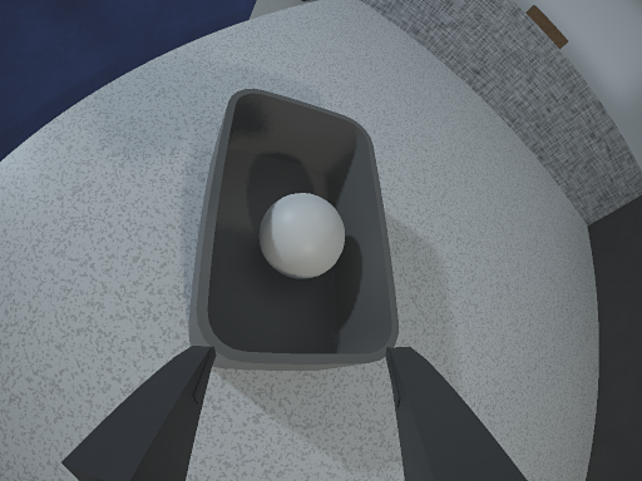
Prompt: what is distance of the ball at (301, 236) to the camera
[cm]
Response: 21.8 centimetres

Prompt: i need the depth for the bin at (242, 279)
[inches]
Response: 9.9 inches

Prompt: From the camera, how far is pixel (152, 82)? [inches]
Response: 11.5 inches

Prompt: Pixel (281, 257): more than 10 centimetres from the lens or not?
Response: yes

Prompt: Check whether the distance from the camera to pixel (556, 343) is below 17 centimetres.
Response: no

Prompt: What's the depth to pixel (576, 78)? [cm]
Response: 53.4 centimetres

